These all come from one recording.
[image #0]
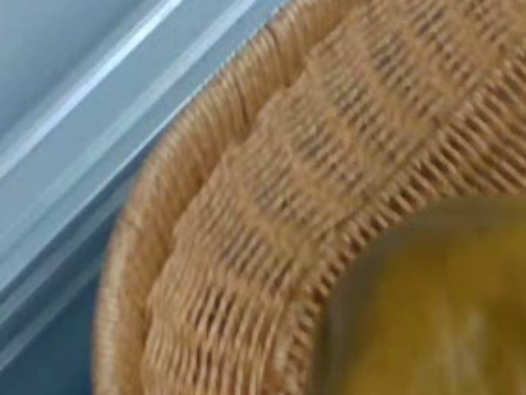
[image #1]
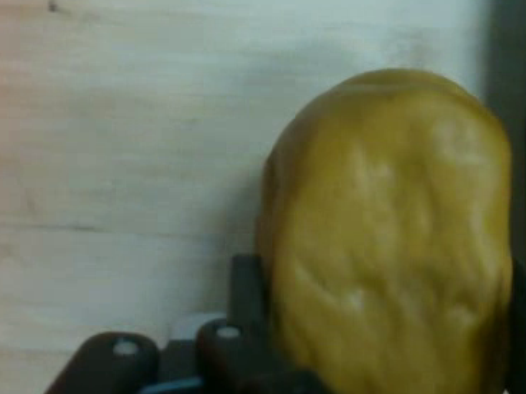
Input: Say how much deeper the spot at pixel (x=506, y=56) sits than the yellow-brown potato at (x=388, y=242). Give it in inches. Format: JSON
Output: {"estimate_in": 3.9}
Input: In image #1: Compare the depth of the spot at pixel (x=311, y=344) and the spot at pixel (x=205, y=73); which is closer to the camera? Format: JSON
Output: {"estimate": "spot at pixel (x=311, y=344)"}
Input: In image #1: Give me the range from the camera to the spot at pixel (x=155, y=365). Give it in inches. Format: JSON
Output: {"estimate_in": 5.3}
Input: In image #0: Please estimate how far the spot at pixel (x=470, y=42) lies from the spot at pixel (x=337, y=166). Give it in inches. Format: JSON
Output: {"estimate_in": 2.8}
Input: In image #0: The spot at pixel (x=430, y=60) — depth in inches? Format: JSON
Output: {"estimate_in": 16.3}
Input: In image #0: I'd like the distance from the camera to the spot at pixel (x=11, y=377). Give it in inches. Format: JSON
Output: {"estimate_in": 16.7}
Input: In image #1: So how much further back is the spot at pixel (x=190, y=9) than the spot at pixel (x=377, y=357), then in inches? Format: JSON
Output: {"estimate_in": 3.9}
